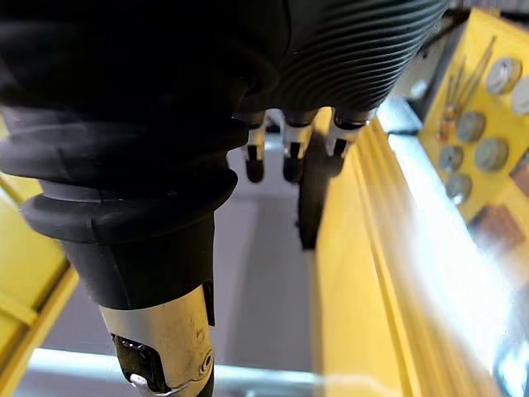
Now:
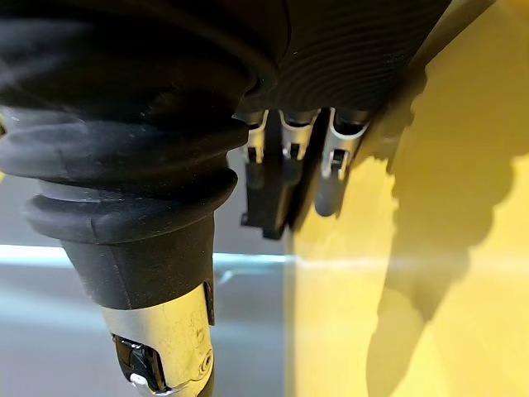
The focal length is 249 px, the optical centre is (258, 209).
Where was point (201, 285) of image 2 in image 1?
on the gripper
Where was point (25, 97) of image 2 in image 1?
on the gripper
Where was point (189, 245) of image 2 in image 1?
on the gripper
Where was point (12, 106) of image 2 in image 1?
on the gripper
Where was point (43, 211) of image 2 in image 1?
on the gripper
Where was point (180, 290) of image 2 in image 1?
on the gripper
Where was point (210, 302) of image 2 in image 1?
on the gripper
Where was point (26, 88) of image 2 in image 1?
on the gripper
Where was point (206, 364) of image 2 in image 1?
on the gripper
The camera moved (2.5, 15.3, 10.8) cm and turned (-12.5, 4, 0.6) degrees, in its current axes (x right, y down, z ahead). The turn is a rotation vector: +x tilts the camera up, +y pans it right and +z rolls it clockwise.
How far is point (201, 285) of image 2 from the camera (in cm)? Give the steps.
In image 1: it moves with the camera, so can't triangulate
Depth ~ 7.9 cm
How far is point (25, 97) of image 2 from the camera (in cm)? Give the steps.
In image 1: it moves with the camera, so can't triangulate
Depth ~ 4.3 cm
